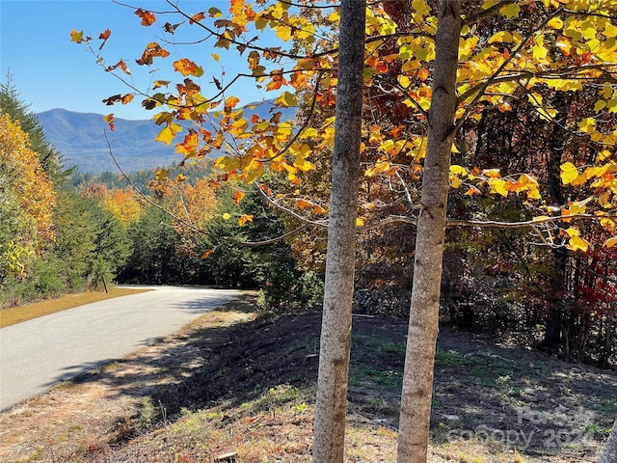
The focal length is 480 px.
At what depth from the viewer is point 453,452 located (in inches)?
142

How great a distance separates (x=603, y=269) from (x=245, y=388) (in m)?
6.56

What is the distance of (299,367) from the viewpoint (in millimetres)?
6391

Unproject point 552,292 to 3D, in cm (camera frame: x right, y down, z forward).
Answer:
(429, 108, 837)

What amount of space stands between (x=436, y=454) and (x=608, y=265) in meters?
6.43

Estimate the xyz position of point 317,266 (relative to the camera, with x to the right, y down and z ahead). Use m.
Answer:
(0.23, 0.89, 12.05)

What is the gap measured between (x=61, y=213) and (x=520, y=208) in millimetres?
26216

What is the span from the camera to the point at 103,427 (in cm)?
638

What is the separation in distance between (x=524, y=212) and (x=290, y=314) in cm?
720

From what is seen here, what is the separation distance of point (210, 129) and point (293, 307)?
13.3m

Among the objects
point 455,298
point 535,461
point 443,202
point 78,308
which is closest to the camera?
point 443,202

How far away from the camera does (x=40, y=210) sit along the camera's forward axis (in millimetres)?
20562

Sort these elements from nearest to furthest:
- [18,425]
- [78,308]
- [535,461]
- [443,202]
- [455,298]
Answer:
[443,202] → [535,461] → [18,425] → [455,298] → [78,308]

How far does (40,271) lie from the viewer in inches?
830

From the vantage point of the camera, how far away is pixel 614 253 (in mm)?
7027

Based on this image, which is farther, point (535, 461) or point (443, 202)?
point (535, 461)

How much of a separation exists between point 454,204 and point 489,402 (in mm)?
3984

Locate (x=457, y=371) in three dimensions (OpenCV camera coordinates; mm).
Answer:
(1946, 1833, 6223)

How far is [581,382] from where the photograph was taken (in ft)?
20.8

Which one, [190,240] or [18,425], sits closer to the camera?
[18,425]

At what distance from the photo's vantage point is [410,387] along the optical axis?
1915 millimetres

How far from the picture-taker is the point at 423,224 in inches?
75.3

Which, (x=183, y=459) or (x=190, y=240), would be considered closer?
(x=183, y=459)
